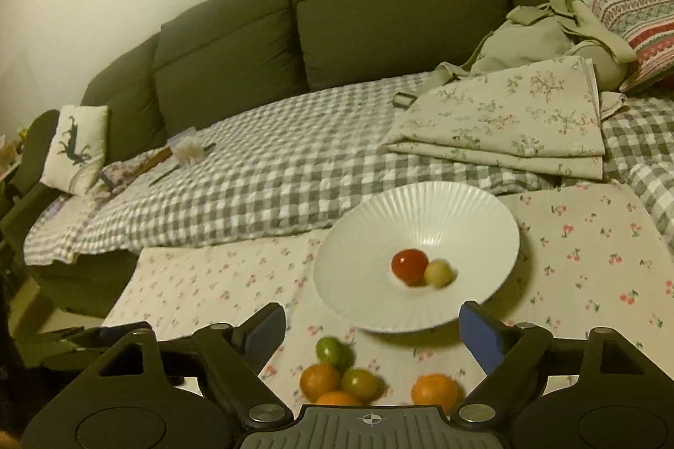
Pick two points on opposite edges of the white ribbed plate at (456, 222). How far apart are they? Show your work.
True size ~ 21.0 cm
Edge pixels: (317, 289), (515, 223)
Size in the image = sqrt((515 - 317)**2 + (289 - 223)**2) = 209 px
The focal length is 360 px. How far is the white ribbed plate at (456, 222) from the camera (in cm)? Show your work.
Distance from the camera = focal length * true size / size in the image = 360 * 21.0 / 209 = 36.2 cm
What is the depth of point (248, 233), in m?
0.52
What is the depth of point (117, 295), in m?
0.77
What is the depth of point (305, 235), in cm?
49.1
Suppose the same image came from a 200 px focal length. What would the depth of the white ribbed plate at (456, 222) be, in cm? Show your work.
Distance from the camera = focal length * true size / size in the image = 200 * 21.0 / 209 = 20.1 cm
